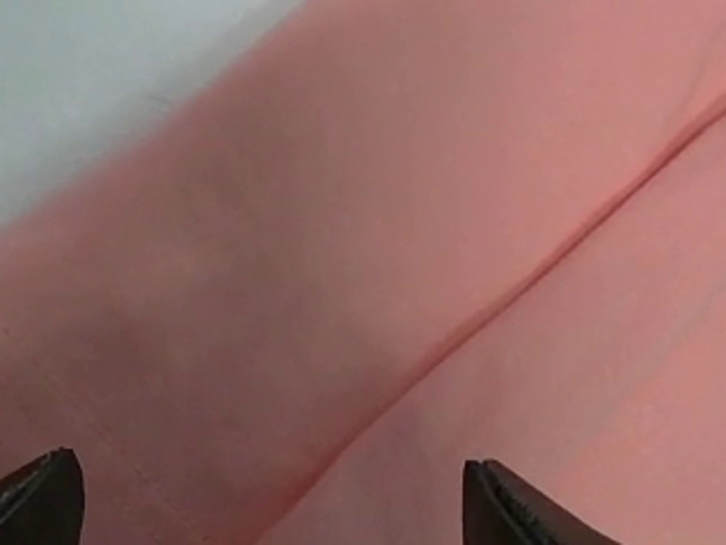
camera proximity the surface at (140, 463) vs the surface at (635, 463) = The surface at (140, 463)
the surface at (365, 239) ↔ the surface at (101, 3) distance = 0.067 m
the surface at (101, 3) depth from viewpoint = 0.168 m
